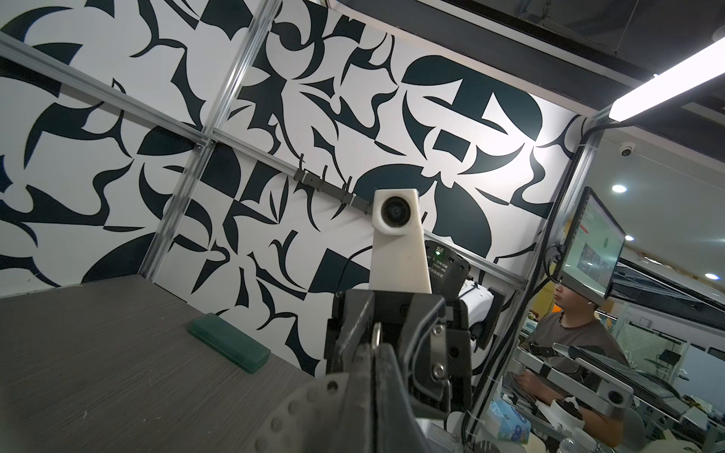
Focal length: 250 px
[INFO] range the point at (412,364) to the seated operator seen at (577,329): 138.0 cm
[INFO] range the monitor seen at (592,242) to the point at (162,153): 112.1 cm
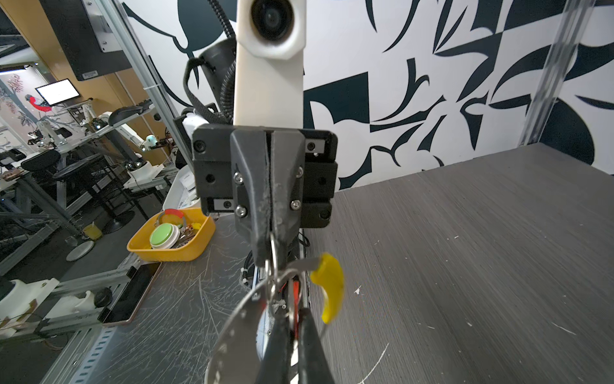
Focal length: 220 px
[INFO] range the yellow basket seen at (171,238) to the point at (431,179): 77.8 cm
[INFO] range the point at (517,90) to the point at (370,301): 69.6 cm
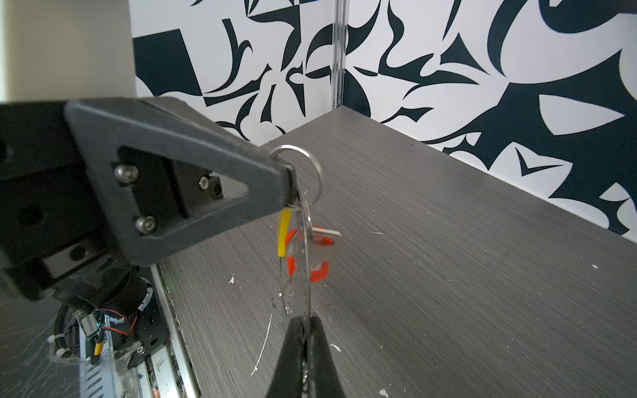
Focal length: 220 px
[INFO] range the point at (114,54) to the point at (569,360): 55.3 cm
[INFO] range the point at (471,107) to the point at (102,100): 69.5 cm
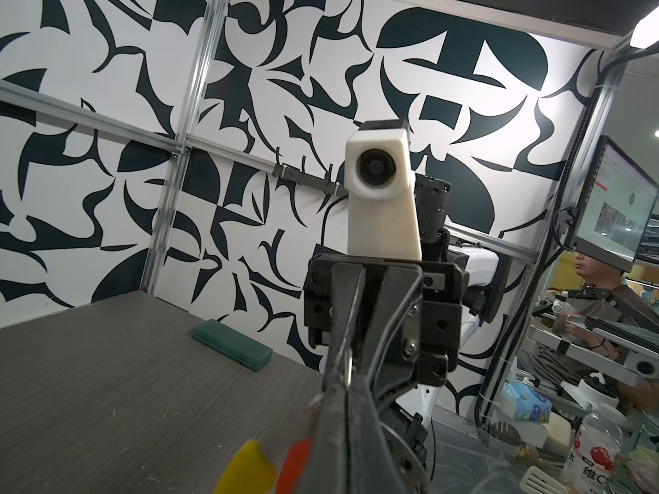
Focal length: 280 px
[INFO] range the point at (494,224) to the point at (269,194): 61.4 cm
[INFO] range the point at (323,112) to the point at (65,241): 67.5 cm
